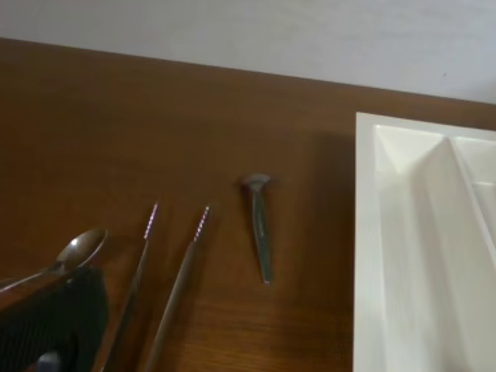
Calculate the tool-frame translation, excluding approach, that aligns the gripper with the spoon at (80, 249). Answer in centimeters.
Left: 16.6 cm, down: 13.5 cm.
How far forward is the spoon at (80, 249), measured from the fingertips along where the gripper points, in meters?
0.167 m.
